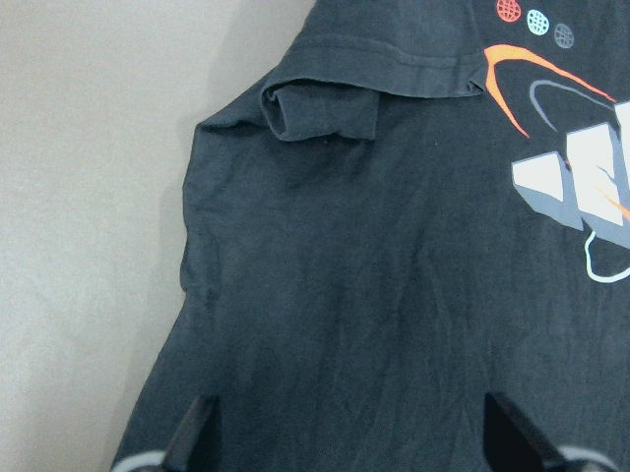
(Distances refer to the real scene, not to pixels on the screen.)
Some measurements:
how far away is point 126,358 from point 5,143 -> 102 mm
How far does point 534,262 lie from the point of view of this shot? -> 256 mm
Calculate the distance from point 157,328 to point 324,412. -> 84 mm
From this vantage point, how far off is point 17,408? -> 178 mm
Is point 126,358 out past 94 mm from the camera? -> yep
